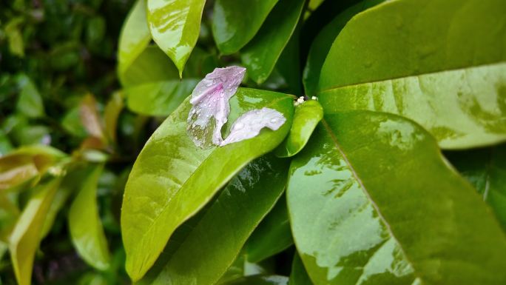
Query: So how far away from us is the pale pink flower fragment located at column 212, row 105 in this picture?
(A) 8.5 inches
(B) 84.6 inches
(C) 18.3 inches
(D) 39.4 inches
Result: (A) 8.5 inches
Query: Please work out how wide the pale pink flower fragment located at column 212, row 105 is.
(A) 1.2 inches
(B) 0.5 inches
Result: (B) 0.5 inches
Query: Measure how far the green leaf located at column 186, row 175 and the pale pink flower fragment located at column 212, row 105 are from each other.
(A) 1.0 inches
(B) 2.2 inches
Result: (A) 1.0 inches
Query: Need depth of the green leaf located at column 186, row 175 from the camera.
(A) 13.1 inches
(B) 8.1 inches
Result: (B) 8.1 inches
